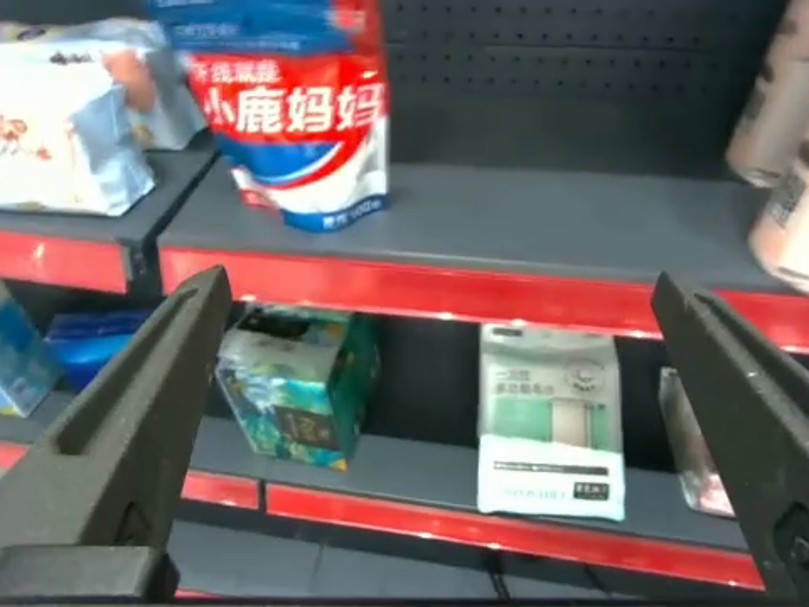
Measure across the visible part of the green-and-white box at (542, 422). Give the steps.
Real size ≈ 16.2 cm
Endpoints: (481, 421), (619, 424)
Size in the image = √((619 − 481)² + (424 − 421)²) = 138 px
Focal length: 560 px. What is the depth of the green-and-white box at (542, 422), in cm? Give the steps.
Depth = focal length × real size ÷ size in the image = 560 × 16.2 ÷ 138 = 65.7 cm
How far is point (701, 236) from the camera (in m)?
0.412
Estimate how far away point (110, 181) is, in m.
0.438
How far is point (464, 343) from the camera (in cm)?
82.3
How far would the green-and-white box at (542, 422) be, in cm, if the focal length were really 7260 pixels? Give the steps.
Depth = focal length × real size ÷ size in the image = 7260 × 16.2 ÷ 138 = 852.3 cm
